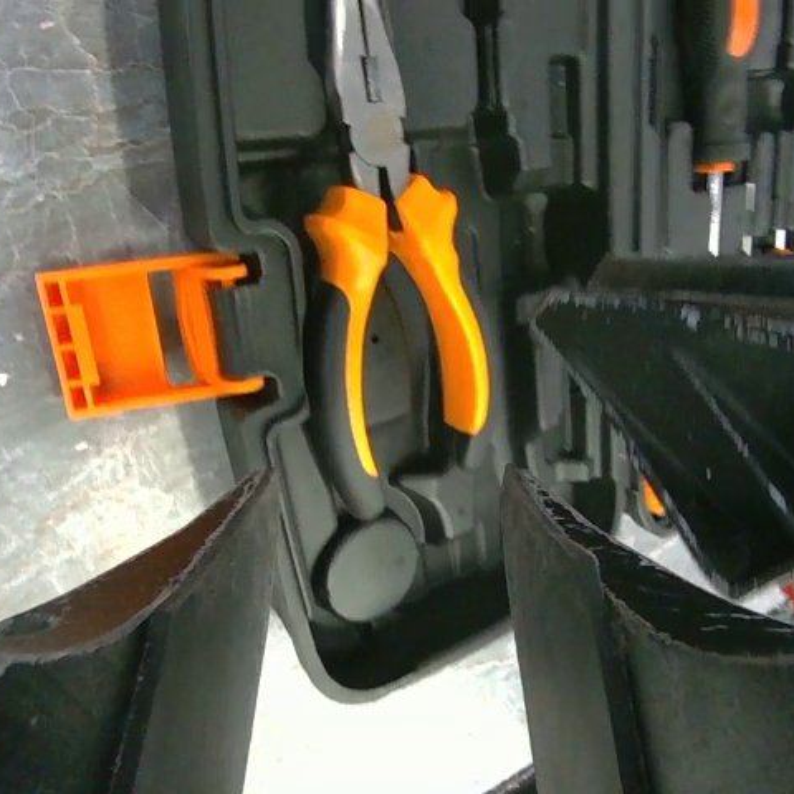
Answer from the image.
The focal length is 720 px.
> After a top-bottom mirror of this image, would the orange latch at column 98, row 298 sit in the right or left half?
left
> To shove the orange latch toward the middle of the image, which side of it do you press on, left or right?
left
